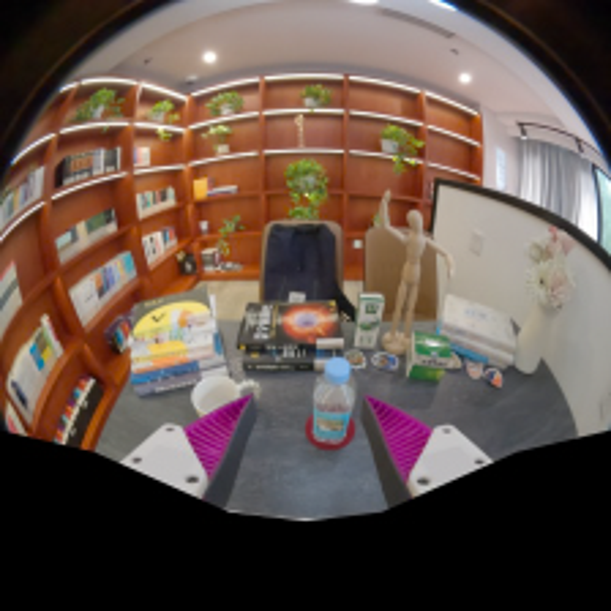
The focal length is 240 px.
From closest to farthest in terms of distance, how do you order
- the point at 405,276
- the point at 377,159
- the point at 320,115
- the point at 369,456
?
the point at 369,456
the point at 405,276
the point at 320,115
the point at 377,159

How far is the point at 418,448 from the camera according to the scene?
0.08 metres

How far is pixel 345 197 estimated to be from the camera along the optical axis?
2133mm

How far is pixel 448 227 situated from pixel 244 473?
1.33 metres

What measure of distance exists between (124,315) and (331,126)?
100.82 inches

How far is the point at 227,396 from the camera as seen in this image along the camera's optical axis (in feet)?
1.23

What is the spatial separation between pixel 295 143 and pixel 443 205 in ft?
5.29

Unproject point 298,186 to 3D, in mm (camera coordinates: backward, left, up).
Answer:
(-2010, 77, 1080)

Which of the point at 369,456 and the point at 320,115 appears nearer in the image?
the point at 369,456

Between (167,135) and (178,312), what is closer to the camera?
(178,312)

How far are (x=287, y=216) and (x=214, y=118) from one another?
135.5 centimetres

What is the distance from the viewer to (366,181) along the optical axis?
2.14m

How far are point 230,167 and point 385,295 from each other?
2060 millimetres

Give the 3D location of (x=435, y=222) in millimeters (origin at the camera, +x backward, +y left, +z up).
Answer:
(-1197, -753, 482)

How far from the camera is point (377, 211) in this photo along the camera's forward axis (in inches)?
91.07

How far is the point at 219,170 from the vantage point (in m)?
2.09

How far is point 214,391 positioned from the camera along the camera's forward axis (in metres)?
0.37

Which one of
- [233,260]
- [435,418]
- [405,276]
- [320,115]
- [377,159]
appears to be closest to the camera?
[435,418]

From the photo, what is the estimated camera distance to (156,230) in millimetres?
1949

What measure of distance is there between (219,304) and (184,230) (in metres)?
1.00

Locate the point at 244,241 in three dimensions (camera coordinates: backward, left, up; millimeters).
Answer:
(-2534, 701, 700)

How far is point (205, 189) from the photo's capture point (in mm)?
2102

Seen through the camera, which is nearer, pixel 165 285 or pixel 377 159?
pixel 377 159
